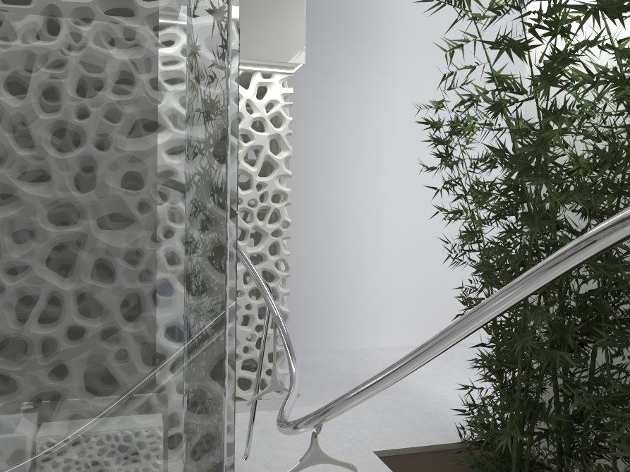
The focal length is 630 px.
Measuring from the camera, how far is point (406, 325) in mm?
8671

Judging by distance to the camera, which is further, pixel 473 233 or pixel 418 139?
pixel 418 139

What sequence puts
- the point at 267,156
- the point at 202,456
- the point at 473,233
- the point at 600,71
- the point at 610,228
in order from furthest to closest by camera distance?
the point at 267,156, the point at 473,233, the point at 600,71, the point at 610,228, the point at 202,456

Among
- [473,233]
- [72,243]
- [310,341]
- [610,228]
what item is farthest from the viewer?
[310,341]

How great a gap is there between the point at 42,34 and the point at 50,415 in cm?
54

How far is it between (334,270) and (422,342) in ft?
5.48

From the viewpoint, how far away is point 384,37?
8399 millimetres

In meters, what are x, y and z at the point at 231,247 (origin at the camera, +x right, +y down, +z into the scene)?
(-0.13, 0.02, 0.98)

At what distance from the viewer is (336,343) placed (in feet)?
27.5

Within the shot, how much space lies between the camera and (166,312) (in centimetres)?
95

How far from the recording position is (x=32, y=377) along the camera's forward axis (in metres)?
0.90

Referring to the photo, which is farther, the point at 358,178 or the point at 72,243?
the point at 358,178

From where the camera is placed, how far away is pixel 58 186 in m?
0.90

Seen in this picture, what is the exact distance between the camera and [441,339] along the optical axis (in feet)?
6.38

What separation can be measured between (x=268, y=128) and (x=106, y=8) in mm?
4848

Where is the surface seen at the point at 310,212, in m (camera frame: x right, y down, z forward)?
(-0.05, -0.32, 8.21)

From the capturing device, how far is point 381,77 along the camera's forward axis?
8.41 metres

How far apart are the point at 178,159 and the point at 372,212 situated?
7577 millimetres

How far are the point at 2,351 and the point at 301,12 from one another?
4.92 m

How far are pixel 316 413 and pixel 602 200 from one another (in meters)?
1.85

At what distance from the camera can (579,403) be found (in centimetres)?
308

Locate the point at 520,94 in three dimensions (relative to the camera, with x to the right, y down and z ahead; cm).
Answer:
(101, -70, 307)

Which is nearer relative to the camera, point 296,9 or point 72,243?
point 72,243
